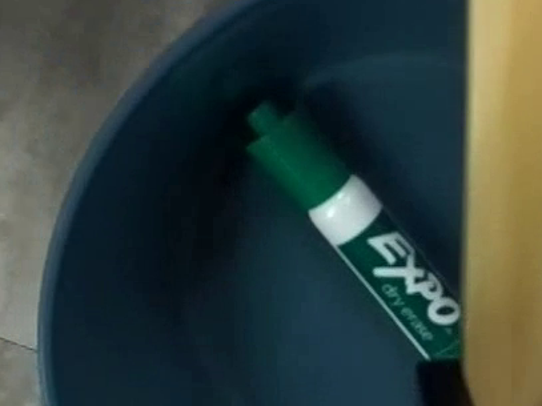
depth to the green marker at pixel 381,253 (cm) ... 25
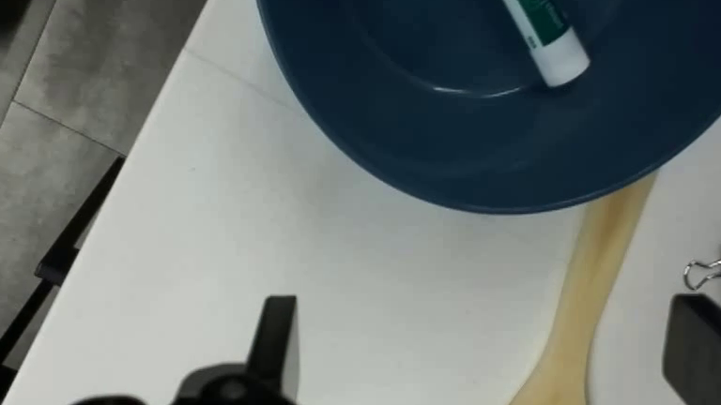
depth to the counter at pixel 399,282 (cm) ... 33
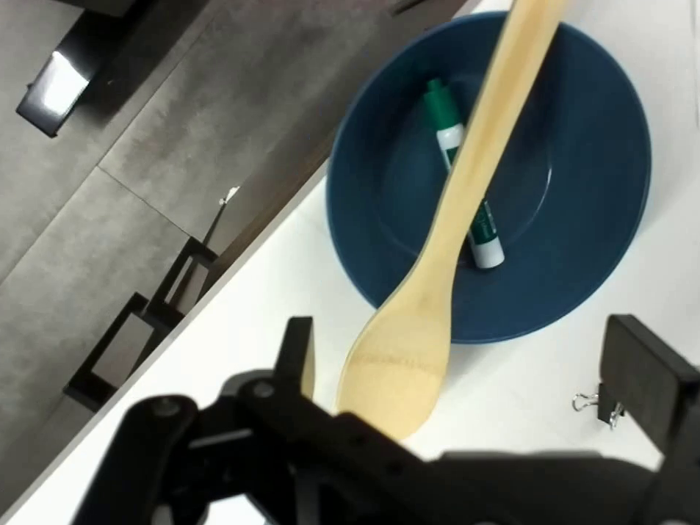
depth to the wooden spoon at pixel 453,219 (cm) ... 28
